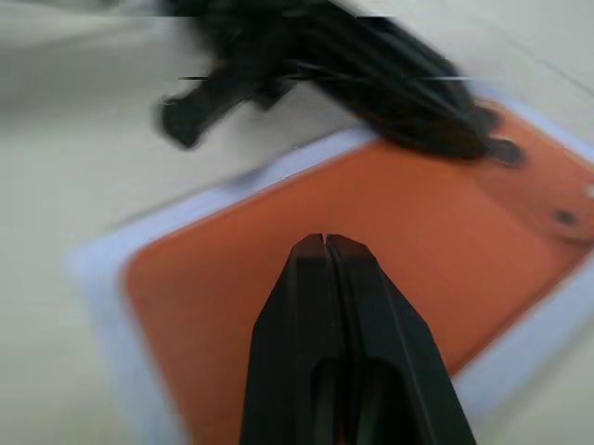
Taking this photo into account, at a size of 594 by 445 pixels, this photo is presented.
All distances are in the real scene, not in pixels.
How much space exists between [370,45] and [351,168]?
0.04 m

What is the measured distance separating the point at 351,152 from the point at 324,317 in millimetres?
104

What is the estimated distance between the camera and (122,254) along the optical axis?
12.0 centimetres

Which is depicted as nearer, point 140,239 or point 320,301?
point 320,301

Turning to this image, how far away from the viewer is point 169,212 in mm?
134

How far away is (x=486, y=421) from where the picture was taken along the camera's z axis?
98 millimetres

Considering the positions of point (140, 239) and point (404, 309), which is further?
point (140, 239)

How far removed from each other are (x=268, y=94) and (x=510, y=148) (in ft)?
0.35

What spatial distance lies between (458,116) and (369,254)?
3.40 inches

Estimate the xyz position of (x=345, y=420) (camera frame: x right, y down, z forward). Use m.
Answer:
(0.009, 0.033, 0.061)

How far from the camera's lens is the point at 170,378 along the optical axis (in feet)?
0.29

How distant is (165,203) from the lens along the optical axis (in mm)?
137

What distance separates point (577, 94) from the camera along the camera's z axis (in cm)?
21.0

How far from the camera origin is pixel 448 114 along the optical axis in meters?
0.14

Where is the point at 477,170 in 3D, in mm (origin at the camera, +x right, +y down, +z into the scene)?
(76, -21, 148)

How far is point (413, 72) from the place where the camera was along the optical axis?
0.13 metres

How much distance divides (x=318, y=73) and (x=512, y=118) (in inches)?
4.40

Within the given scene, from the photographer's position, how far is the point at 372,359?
0.190 ft

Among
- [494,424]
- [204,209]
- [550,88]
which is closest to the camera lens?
[494,424]

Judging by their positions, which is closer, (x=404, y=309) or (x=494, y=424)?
(x=404, y=309)

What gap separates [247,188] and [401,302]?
8.7 centimetres

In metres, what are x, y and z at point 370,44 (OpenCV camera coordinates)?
(0.027, -0.062, 0.126)

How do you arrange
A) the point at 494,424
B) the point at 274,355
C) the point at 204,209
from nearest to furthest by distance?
the point at 274,355 → the point at 494,424 → the point at 204,209
